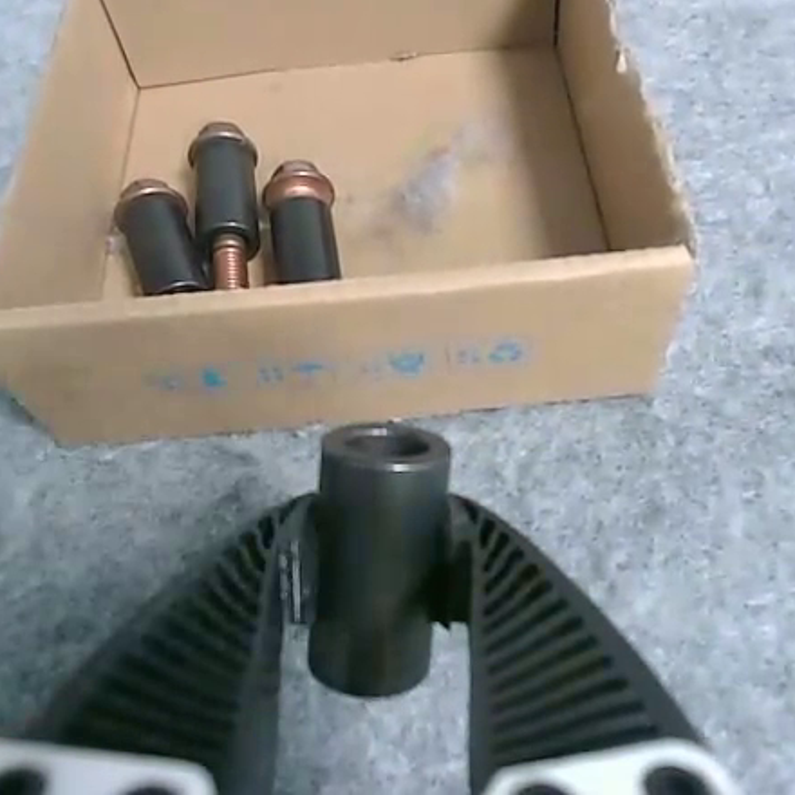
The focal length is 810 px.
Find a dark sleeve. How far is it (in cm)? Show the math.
Pixel: (380, 564)
Opposite edges: (315, 551), (446, 567)
Apparent size = sqrt((446 - 315)^2 + (567 - 551)^2) = 132 px
Physical size ≈ 2.0 cm
Depth = focal length * physical size / apparent size = 810 * 2.0 / 132 = 12.3 cm
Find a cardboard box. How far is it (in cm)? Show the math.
Pixel: (367, 360)
Opposite edges: (5, 199), (661, 142)
Apparent size = sqrt((661 - 5)^2 + (199 - 142)^2) = 658 px
Physical size ≈ 15.3 cm
Depth = focal length * physical size / apparent size = 810 * 15.3 / 658 = 18.8 cm
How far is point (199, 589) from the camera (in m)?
0.101
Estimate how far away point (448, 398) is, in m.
0.198
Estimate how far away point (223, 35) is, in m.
0.272
